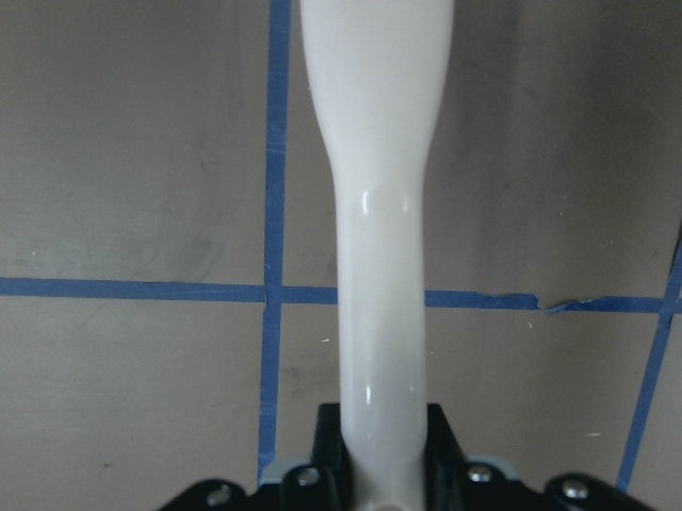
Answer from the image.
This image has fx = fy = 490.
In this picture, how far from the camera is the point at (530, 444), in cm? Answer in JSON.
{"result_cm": 31.5}
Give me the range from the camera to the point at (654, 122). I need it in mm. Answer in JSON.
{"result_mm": 264}
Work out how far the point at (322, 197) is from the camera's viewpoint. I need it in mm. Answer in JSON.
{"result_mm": 259}
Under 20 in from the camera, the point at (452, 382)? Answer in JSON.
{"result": true}
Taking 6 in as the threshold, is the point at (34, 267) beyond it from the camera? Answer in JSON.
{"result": true}
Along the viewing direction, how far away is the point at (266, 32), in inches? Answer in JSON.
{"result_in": 9.2}
